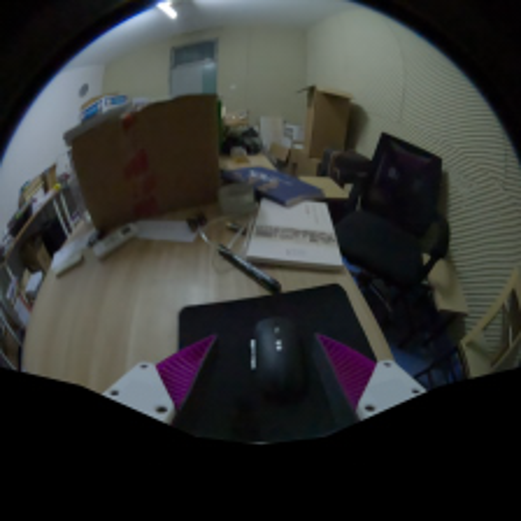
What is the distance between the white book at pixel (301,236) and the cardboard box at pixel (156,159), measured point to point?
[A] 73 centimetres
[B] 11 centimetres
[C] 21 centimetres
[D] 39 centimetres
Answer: [D]
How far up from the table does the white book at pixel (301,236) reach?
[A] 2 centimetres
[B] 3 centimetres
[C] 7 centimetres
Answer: [A]
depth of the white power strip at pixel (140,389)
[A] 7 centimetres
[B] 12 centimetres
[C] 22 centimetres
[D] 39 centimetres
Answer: [A]
